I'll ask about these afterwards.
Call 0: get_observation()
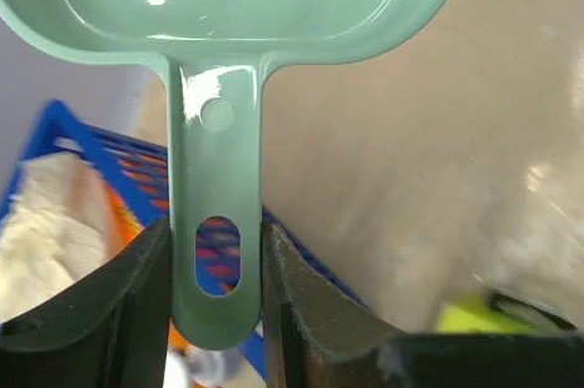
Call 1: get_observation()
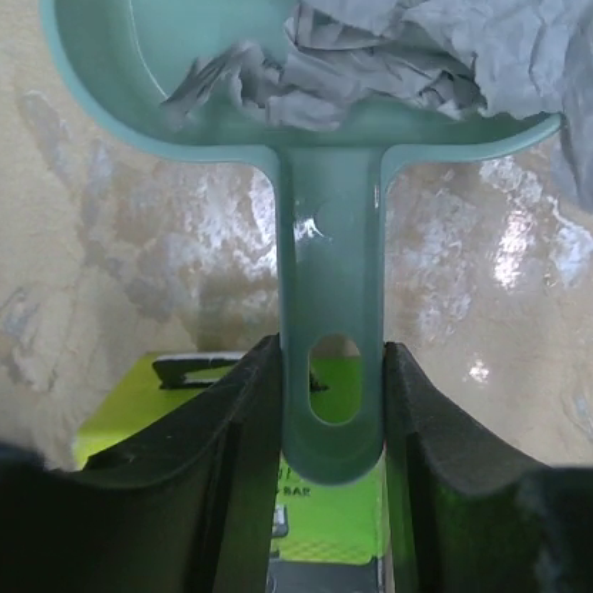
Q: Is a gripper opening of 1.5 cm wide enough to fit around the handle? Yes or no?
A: no
